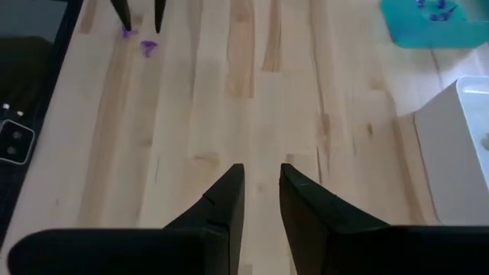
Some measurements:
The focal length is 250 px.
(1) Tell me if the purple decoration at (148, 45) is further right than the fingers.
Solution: Nope.
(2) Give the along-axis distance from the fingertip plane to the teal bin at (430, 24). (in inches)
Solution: Approx. 12.0 inches.
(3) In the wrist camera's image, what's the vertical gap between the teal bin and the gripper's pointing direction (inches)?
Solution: Moving 3.3 inches up aligns it.
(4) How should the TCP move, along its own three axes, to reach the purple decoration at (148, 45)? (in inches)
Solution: The gripper should go 6.0 inches left, 2.1 inches up and 11.8 inches forward.
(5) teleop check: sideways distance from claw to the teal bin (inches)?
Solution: Just about 10.5 inches right.
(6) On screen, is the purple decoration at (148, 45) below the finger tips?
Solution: Nope.
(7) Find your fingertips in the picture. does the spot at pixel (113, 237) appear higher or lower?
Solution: The spot at pixel (113, 237) is lower in the picture.
